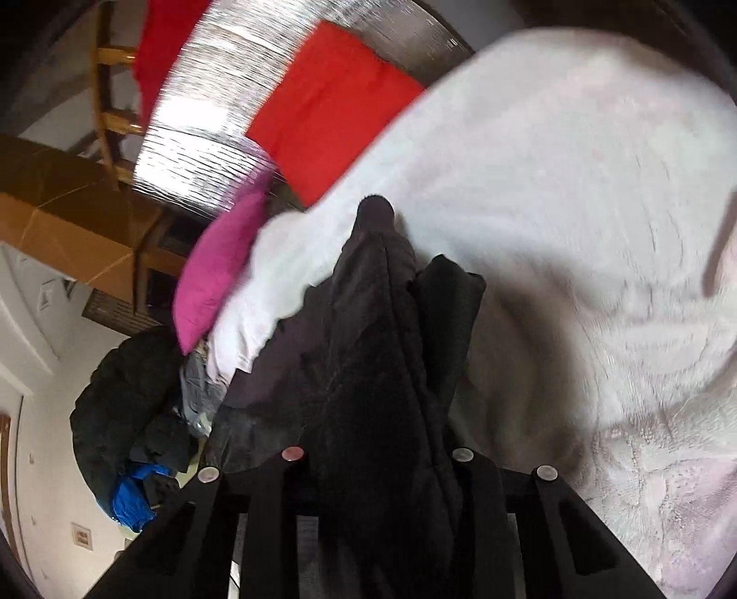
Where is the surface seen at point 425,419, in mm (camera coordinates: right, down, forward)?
(18, 33, 95)

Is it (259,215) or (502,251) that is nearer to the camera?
(502,251)

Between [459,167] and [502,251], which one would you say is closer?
[502,251]

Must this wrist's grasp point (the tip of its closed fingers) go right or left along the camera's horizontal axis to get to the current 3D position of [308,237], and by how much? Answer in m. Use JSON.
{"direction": "left", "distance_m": 0.120}

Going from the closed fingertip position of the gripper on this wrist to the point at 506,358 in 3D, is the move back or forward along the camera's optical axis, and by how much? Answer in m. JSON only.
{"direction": "forward", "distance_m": 0.026}

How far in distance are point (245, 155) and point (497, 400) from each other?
955mm

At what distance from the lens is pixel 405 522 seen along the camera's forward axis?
0.207ft

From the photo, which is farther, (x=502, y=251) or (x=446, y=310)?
(x=502, y=251)

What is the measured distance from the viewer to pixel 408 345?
119 mm

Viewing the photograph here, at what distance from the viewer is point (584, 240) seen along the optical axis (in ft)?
0.429

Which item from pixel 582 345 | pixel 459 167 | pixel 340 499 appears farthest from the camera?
pixel 459 167

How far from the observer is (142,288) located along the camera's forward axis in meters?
0.861

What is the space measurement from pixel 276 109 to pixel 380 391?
80.1cm

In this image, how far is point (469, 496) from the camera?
0.066 meters

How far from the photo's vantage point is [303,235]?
0.534 m

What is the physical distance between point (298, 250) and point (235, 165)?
54.4cm

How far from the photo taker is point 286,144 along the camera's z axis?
0.603 metres

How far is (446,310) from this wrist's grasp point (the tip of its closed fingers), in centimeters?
5.4

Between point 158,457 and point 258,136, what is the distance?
982mm

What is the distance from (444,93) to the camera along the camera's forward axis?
0.330m

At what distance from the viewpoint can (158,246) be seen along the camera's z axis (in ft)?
2.589

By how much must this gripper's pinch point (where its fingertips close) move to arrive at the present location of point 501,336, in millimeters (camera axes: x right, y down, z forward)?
(77, -29, 33)

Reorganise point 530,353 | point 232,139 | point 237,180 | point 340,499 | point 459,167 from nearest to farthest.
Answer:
point 340,499
point 530,353
point 459,167
point 232,139
point 237,180

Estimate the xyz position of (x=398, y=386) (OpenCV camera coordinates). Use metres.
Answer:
(0.009, 0.022, 0.100)

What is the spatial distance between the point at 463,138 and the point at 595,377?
26.5 centimetres

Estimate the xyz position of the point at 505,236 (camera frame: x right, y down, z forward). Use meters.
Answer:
(0.093, -0.061, 0.178)

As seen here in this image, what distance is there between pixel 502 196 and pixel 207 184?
0.988 meters
